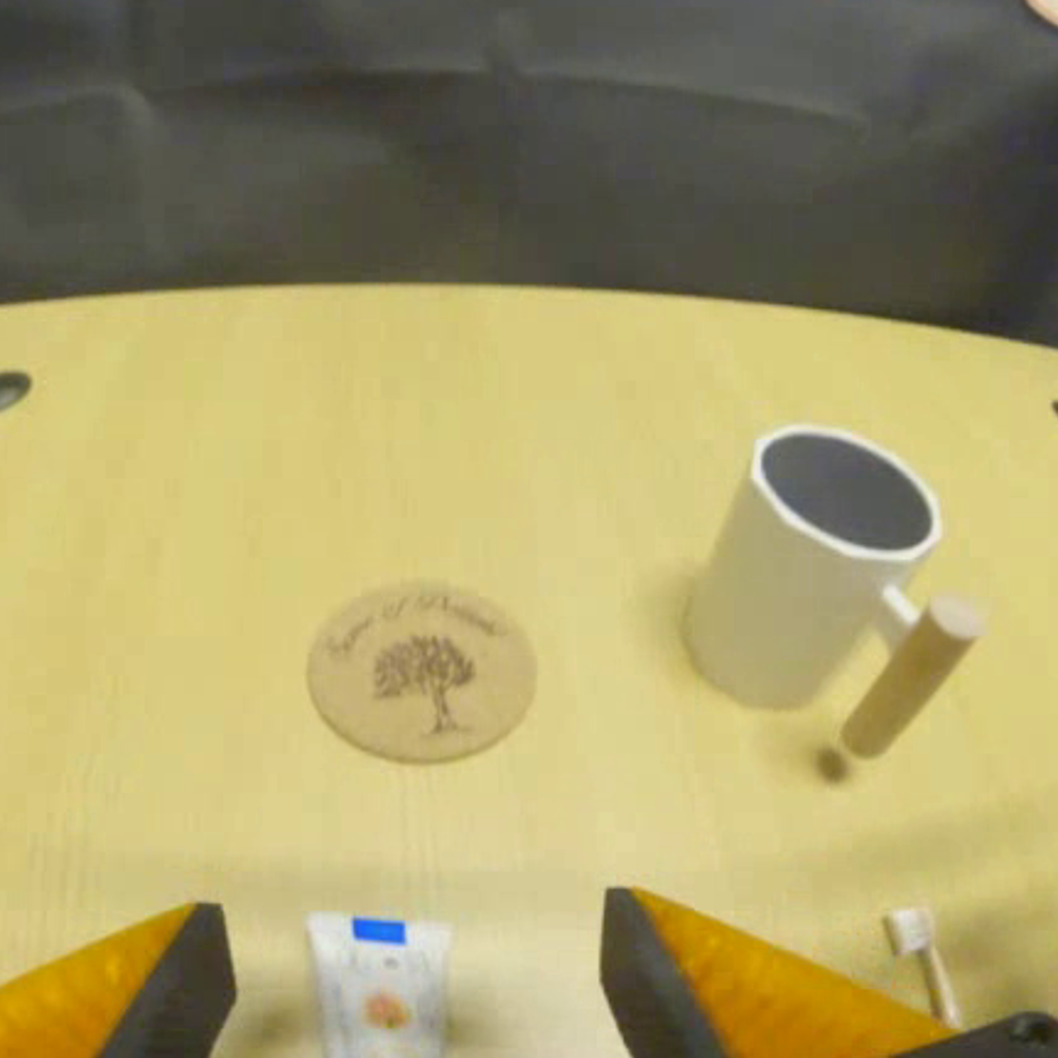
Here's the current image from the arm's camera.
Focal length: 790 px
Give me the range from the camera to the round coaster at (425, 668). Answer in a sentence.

From where the picture was taken, the round coaster at (425, 668) is about 0.328 meters away.

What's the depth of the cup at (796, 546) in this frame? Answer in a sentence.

The cup at (796, 546) is at a depth of 0.266 meters.

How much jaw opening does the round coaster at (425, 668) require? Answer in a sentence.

The breadth of the round coaster at (425, 668) is about 0.097 meters.

